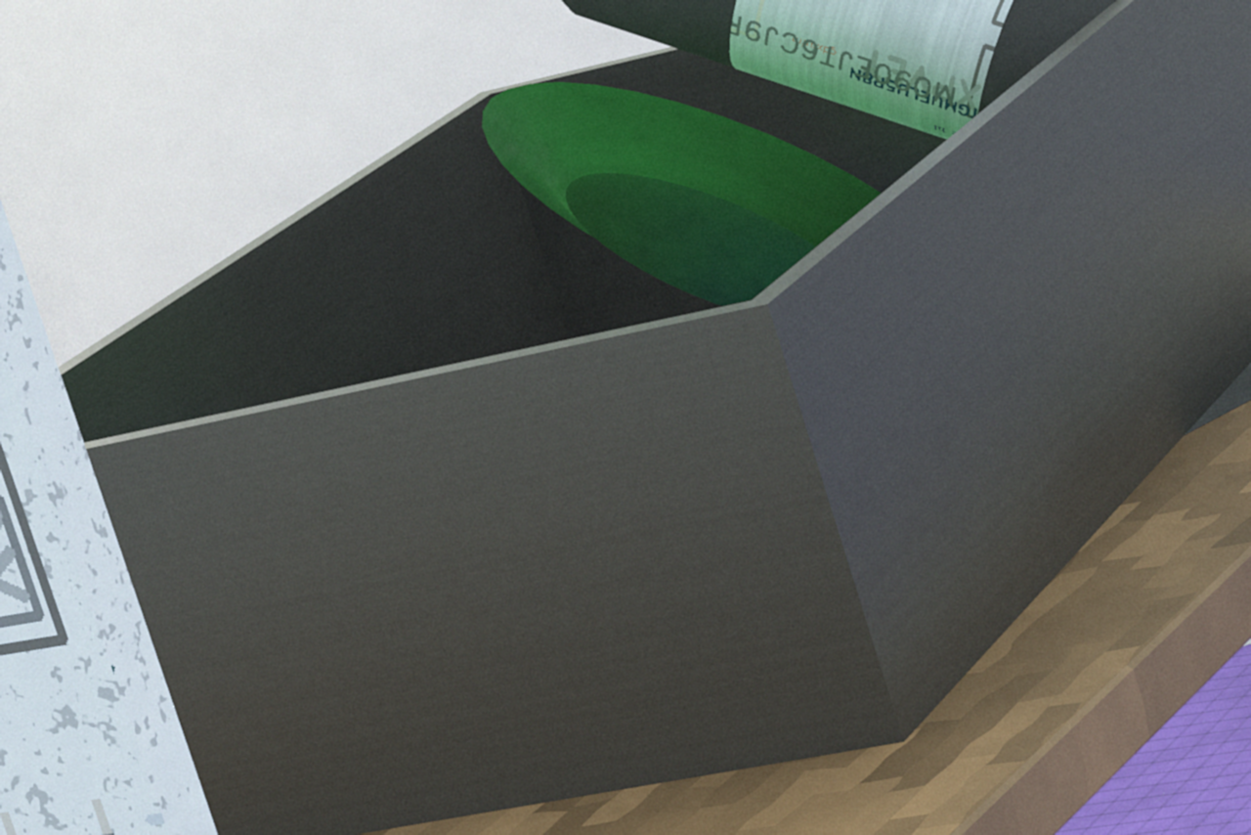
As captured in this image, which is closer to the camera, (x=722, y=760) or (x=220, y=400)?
(x=722, y=760)

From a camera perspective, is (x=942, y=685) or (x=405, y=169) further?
(x=405, y=169)

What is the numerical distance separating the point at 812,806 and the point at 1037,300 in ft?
1.016

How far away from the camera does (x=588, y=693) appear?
6.577 feet

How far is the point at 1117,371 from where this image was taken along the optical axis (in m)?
2.210

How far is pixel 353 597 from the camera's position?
6.664ft

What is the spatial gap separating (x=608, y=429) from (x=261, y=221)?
3079 mm

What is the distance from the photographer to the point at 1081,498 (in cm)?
215.1

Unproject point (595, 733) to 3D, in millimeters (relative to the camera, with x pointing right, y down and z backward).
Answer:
(-11, 118, -2009)

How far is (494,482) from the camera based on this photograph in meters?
1.991

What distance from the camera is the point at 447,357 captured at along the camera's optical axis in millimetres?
2524

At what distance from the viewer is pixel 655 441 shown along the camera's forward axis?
1.960 metres

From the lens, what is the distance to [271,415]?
6.625 feet

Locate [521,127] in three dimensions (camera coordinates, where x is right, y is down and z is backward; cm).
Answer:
(-4.5, -12.5, -232.7)

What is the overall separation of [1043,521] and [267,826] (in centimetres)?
32.5

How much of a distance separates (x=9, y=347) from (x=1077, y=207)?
0.854m
